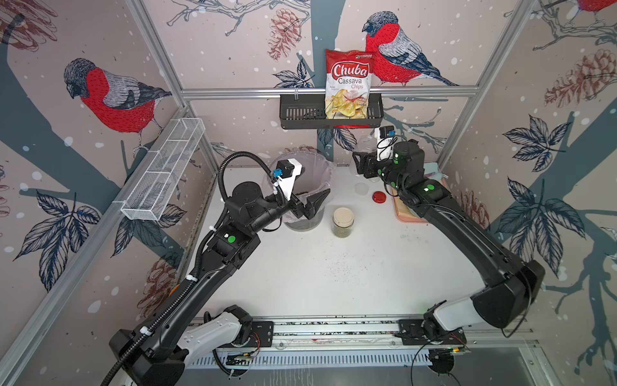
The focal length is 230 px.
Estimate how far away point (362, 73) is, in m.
0.86
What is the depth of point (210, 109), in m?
1.04
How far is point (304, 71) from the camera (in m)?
0.93
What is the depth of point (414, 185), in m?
0.55
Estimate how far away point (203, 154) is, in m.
1.18
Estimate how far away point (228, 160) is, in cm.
42.8
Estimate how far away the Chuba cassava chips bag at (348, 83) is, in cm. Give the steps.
True span ≈ 17.7 cm
Opposite edges: (324, 83), (371, 83)
Apparent span = 371 - 324 = 47 px
Depth = focal length × true span / apparent span = 230 × 17.7 / 47 = 86.6 cm
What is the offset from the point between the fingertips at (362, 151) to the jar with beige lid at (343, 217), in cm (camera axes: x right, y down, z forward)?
-4.1, 23.2, 16.4
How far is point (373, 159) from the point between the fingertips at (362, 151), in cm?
10.8
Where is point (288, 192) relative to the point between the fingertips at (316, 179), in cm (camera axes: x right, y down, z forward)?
-6.5, 3.2, -8.0
